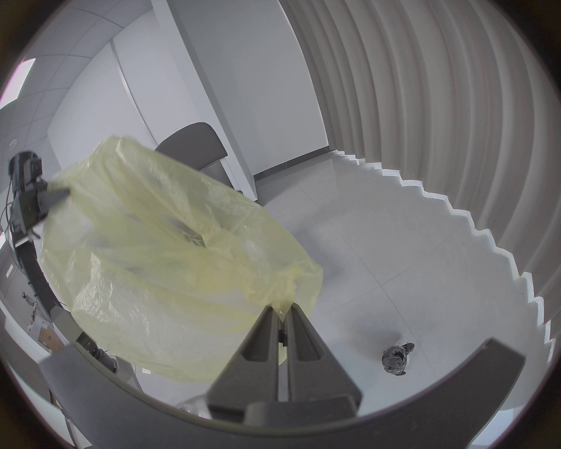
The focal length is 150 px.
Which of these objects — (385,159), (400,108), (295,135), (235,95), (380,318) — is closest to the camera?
(380,318)

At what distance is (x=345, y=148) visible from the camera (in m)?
1.578

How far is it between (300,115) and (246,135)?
70.6 centimetres

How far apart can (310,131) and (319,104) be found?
374mm

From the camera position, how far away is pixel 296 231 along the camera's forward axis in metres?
1.001

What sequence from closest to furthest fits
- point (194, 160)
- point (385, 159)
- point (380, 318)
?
point (380, 318) → point (194, 160) → point (385, 159)

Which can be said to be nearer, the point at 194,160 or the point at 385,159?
the point at 194,160

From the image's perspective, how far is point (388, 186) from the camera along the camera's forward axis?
1018mm

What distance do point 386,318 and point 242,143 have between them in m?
2.006

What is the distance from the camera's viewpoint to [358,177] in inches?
48.94

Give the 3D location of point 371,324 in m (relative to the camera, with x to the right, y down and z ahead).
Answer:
(0.349, 0.381, 0.465)

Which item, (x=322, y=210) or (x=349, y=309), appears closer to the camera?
(x=349, y=309)

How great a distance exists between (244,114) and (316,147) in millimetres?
995

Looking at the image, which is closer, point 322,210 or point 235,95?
point 322,210

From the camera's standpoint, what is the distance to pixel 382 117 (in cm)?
87.2

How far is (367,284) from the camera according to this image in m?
0.589

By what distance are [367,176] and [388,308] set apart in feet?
3.680

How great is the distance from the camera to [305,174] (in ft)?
5.375

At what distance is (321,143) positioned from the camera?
73.23 inches

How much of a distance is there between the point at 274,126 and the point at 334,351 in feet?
6.750

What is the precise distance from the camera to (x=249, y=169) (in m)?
1.862

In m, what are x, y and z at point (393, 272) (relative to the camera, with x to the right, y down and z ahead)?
(0.512, 0.215, 0.572)

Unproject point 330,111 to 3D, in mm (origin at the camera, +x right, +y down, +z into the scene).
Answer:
(576, -1330, 1471)
